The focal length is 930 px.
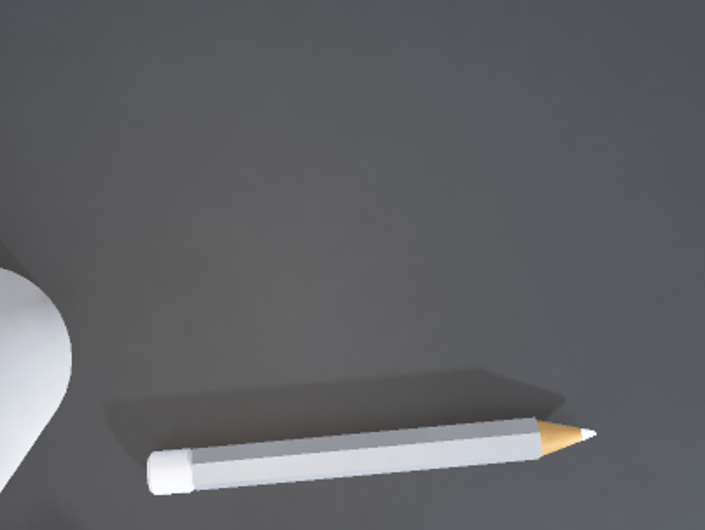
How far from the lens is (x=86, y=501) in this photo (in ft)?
0.771

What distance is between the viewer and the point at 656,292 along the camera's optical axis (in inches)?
9.35

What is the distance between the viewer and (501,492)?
0.239 m

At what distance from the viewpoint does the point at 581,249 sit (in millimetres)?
236

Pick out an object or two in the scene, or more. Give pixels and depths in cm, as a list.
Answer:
- pencil (357, 453): 22.7 cm

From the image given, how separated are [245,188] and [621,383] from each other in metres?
0.106

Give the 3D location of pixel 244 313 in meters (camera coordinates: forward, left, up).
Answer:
(0.233, 0.027, -0.012)

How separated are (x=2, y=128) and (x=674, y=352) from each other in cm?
17.7

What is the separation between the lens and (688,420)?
0.788ft

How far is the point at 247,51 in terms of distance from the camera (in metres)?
0.229

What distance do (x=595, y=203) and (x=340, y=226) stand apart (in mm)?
64

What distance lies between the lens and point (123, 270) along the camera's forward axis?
231mm

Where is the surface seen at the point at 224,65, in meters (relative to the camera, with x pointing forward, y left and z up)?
(0.229, 0.032, 0.049)

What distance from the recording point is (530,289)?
236mm
